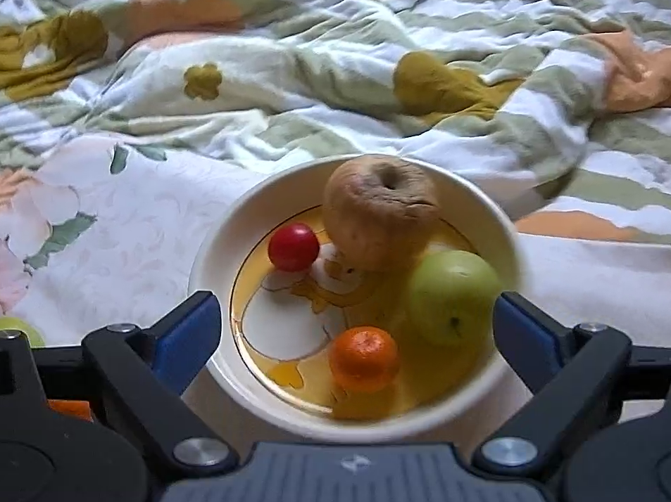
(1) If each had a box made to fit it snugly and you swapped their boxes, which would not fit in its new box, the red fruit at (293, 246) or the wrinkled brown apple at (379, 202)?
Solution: The wrinkled brown apple.
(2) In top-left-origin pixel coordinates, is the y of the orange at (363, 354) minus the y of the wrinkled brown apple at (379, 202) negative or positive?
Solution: Positive.
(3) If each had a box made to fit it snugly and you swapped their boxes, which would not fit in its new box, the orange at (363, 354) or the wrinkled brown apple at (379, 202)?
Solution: The wrinkled brown apple.
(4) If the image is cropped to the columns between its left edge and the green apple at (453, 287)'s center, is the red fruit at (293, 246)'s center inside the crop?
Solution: Yes.
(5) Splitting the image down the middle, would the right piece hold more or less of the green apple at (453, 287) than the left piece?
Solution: More.
